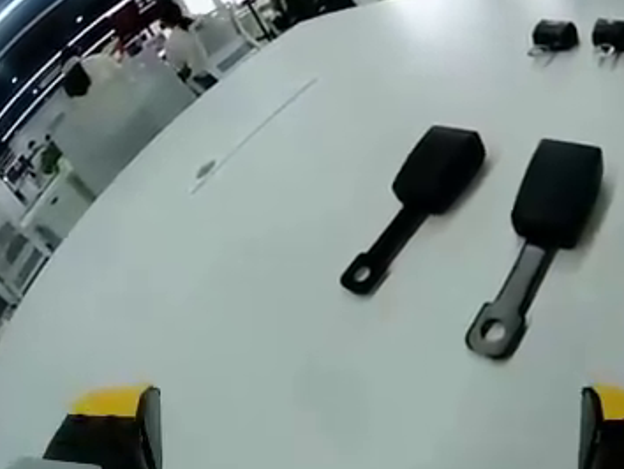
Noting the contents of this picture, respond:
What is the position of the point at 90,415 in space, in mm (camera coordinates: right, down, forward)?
(-61, 49, 80)

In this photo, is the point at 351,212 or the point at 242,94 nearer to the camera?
the point at 351,212

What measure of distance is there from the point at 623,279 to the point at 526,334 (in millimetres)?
69

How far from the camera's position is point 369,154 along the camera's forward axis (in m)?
0.369

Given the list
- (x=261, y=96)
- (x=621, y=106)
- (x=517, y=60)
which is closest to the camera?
(x=621, y=106)

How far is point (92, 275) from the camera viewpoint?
0.557 m

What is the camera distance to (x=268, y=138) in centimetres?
51.6

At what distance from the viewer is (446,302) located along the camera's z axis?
0.223 meters

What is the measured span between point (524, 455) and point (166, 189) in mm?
612

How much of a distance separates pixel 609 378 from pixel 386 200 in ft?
0.731

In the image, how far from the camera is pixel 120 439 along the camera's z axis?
0.242 feet

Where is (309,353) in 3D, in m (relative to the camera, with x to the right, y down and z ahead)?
(-0.003, 0.083, 0.253)

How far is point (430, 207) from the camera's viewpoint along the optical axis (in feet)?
0.875

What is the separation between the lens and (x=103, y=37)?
460.9cm

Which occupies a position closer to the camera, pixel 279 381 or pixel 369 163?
pixel 279 381

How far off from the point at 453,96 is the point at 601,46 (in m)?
0.194

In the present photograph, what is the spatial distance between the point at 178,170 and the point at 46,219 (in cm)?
181.8

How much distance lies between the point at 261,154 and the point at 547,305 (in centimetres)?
40.2

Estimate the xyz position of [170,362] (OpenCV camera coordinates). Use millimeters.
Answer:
(-136, 120, 322)

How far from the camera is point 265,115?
1.928ft

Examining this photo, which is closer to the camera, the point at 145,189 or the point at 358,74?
the point at 358,74

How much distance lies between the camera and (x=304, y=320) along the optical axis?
275 mm

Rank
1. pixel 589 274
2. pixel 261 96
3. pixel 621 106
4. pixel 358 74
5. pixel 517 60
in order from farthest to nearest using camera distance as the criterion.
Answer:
pixel 261 96, pixel 358 74, pixel 517 60, pixel 621 106, pixel 589 274
